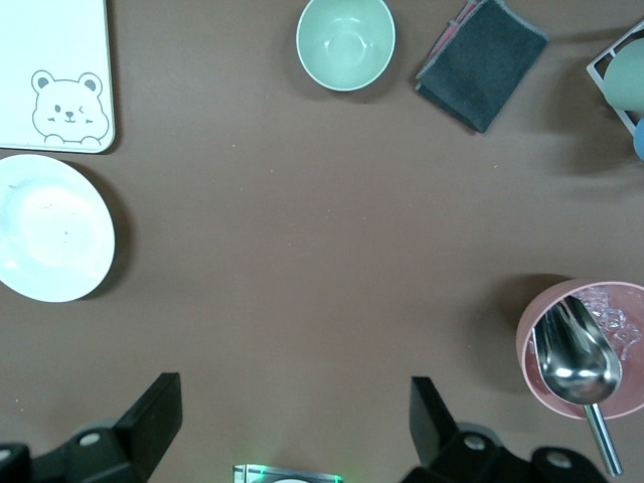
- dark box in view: Nope
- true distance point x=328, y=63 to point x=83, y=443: 51.0 centimeters
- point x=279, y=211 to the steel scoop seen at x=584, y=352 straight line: 46.8 centimeters
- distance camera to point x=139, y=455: 11.6 centimeters
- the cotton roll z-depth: No cotton roll in this image
